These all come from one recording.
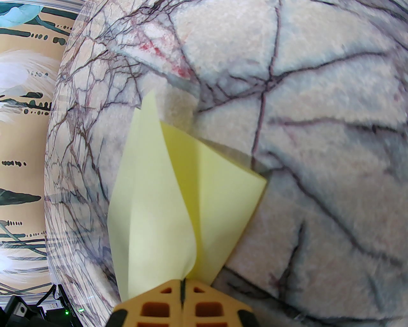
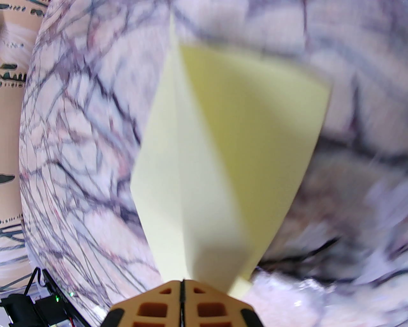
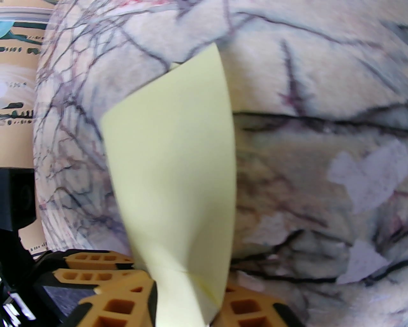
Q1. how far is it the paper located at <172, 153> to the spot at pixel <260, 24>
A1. Approximately 7.8 cm.

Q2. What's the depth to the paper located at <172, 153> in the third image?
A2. Around 11.3 cm.

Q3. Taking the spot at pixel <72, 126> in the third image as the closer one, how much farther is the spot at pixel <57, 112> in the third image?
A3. Approximately 4.3 cm.

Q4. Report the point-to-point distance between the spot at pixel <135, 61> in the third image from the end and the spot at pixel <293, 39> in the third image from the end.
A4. ~11.2 cm

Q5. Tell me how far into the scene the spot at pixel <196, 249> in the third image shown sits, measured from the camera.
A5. I'd estimate 10.8 cm.

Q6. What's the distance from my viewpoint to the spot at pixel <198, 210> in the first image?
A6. About 8.9 cm.

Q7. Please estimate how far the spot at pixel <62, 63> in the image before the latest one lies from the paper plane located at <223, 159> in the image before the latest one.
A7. Roughly 24.6 cm.

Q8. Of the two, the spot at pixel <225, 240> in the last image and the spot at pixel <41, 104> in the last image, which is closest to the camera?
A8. The spot at pixel <225, 240> in the last image is in front.

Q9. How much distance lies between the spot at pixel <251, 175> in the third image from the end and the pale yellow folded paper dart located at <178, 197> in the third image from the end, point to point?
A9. Approximately 3.7 cm.

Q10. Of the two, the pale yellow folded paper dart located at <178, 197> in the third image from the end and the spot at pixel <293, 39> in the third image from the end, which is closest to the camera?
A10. Closer: the spot at pixel <293, 39> in the third image from the end

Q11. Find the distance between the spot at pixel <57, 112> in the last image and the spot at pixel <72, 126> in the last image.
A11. Somewhere around 7.7 cm.

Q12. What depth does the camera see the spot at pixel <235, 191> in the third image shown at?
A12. Approximately 9.1 cm.

